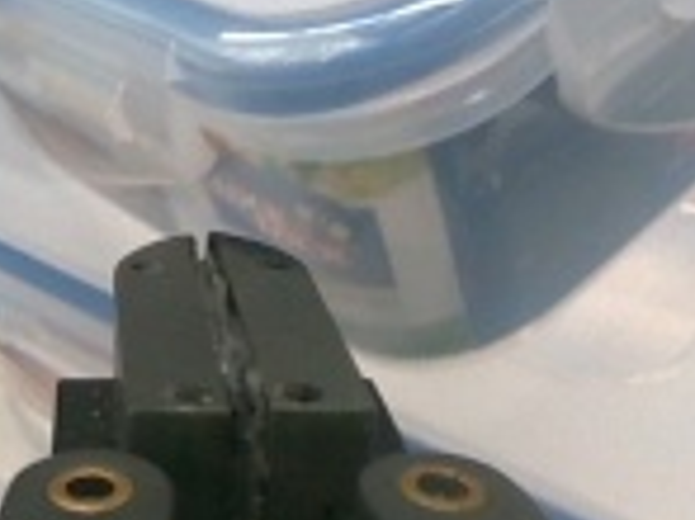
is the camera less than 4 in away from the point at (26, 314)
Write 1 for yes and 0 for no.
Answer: 0
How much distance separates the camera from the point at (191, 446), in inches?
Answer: About 3.1 in from the camera.
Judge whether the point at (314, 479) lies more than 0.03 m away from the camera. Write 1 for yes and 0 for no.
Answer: 1
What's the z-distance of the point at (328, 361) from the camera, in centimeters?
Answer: Maybe 8.6 cm.
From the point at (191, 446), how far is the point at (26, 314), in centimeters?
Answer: It comes to 9.1 cm.
